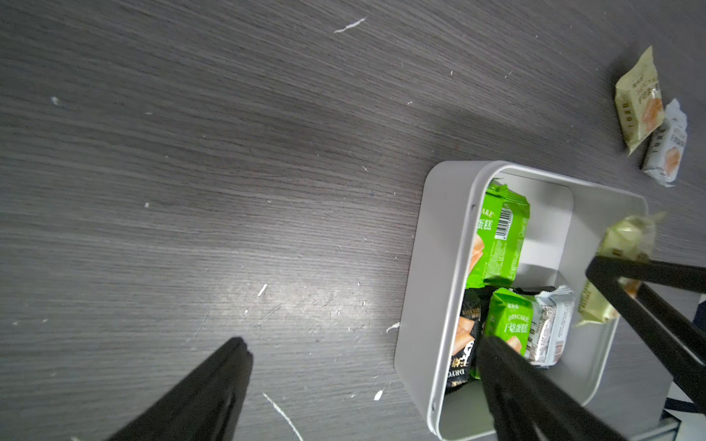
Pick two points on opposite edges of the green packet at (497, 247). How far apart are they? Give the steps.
True span ≈ 7.7 cm
Opposite edges: (489, 284), (510, 189)
Span in pixels = sqrt((510 - 489)^2 + (284 - 189)^2) = 97 px
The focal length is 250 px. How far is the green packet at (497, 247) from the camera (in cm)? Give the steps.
Distance = focal length * true span / span in pixels = 250 * 7.7 / 97 = 19.8 cm
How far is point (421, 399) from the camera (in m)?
0.174
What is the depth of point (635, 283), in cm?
14.7
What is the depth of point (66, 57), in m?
0.118
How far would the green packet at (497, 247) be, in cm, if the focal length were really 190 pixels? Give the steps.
Distance = focal length * true span / span in pixels = 190 * 7.7 / 97 = 15.1 cm
